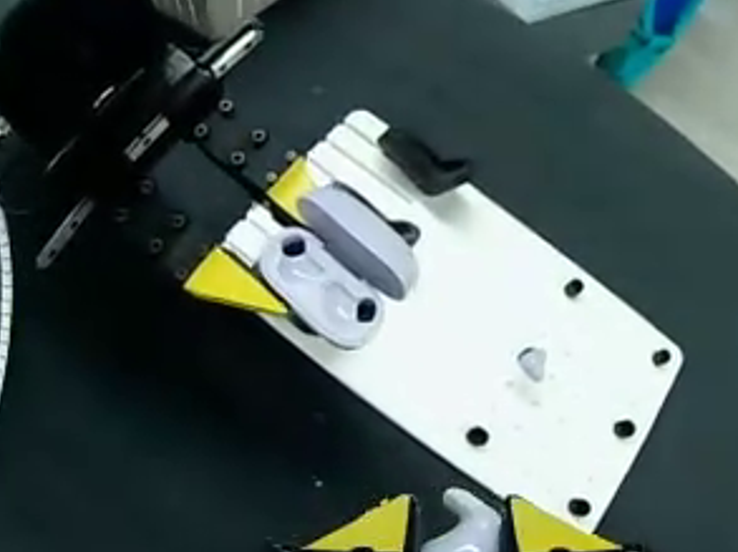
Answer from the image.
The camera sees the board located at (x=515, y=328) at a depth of 33 centimeters.
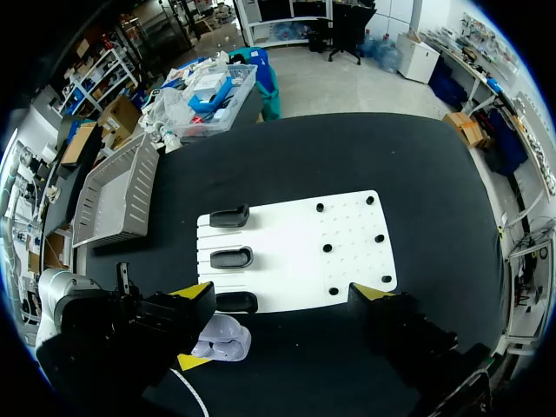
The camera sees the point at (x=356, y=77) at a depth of 150 centimeters.
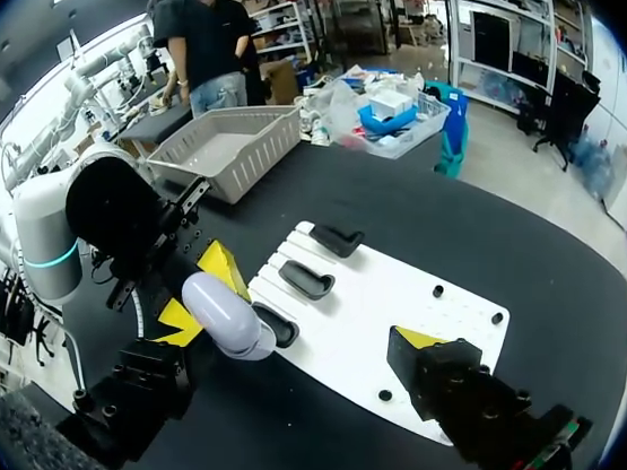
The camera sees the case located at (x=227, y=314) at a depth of 10 centimeters.
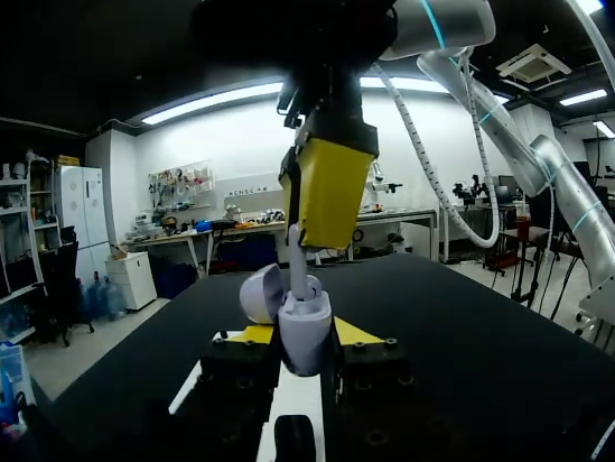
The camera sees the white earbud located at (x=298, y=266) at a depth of 10 centimeters.
